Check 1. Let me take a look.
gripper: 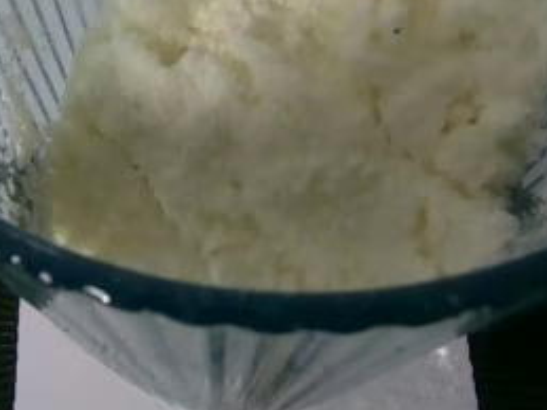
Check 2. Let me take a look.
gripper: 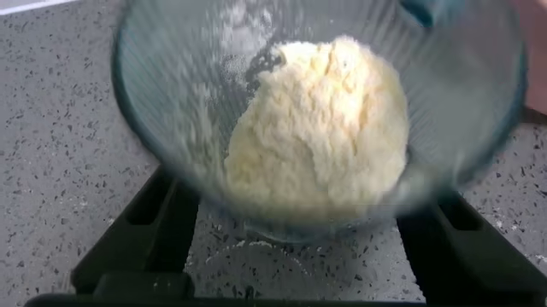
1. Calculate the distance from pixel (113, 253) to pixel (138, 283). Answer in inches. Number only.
0.5
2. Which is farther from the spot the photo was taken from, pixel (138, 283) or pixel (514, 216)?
pixel (514, 216)
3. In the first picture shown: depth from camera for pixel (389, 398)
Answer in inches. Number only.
21.3
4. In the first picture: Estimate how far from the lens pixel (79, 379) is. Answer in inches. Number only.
34.7
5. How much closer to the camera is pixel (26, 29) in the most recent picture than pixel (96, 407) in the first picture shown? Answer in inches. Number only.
28.5
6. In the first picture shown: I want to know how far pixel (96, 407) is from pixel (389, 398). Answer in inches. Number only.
21.0
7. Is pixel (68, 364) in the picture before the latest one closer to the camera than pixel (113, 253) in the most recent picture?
no
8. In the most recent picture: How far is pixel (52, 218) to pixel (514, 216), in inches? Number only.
10.0
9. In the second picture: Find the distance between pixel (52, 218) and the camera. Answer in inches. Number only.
6.1
